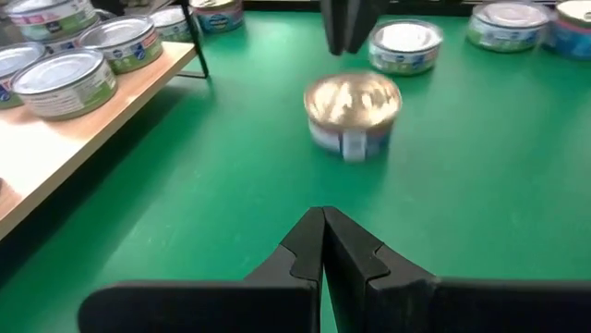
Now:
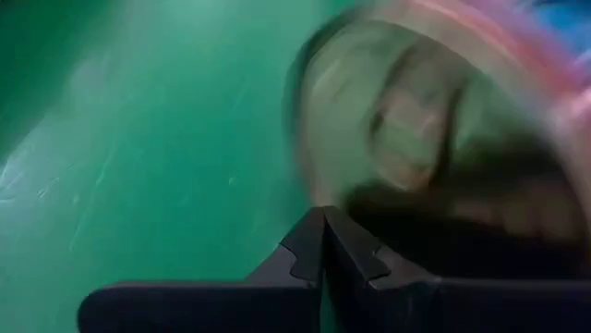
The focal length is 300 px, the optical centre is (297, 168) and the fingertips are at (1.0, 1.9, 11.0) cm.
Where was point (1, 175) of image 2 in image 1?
[133, 229]
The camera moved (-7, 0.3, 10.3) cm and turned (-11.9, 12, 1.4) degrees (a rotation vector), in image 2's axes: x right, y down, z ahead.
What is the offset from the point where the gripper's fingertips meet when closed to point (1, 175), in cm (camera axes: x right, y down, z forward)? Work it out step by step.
Match in image 1: (133, 229)
Lens distortion: small
With the camera's turn undone = (133, 229) rotated by (11.9, -12, -1.4) degrees = (46, 175)
Parallax in x = 46 - 1 = 45 px
Pixels from centre = 46 - 297 = -251 px
Depth = (focal length · move right - pixels from centre · move ahead) / parallax = (300 · (-7) - (-251) · 10.3) / 45 = (-2100 - (-2585.3)) / 45 = 485.3 / 45 = 10.8 cm
Right of the camera ≈ -10.8 cm
Down from the camera ≈ 0.2 cm
Offset = (right, down, depth) - fingertips = (-10.8, 0.2, 10.8) - (1.0, 1.9, 11.0) = (-11.8, -1.7, -0.2) cm
Would the fingertips close on that exact spot? no
